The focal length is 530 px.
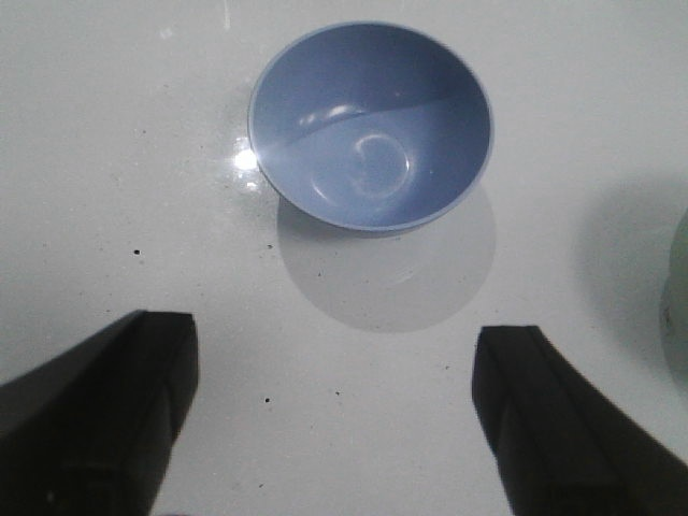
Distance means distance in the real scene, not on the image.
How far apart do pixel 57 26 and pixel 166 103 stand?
0.349 ft

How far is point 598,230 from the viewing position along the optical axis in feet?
1.076

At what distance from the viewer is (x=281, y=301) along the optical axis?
30.6cm

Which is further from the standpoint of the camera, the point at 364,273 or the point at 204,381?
the point at 364,273

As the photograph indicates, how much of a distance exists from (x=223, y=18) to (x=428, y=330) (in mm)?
264

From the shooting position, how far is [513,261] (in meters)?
0.319

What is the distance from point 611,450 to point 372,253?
247 mm

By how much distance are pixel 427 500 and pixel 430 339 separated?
0.268 ft

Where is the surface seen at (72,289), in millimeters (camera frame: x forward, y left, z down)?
(304, 156, 32)

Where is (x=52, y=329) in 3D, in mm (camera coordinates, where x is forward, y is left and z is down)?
(296, 163, 53)

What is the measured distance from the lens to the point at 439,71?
12.64 inches

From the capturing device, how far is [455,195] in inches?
11.00

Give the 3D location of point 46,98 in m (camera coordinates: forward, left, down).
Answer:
(0.353, 0.198, -0.090)

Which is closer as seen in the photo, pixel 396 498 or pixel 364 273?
pixel 396 498

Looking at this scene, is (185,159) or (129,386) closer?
(129,386)

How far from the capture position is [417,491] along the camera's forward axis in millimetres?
272

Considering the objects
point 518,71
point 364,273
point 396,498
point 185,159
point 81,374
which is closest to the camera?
point 81,374

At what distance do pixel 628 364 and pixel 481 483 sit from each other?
0.351ft

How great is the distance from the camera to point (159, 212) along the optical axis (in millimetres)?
324

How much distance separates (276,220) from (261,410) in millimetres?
110

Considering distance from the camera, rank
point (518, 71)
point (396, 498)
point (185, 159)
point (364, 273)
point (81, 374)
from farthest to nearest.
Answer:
point (518, 71), point (185, 159), point (364, 273), point (396, 498), point (81, 374)

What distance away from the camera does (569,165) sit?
34.5 cm

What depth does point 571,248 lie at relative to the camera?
0.323 meters
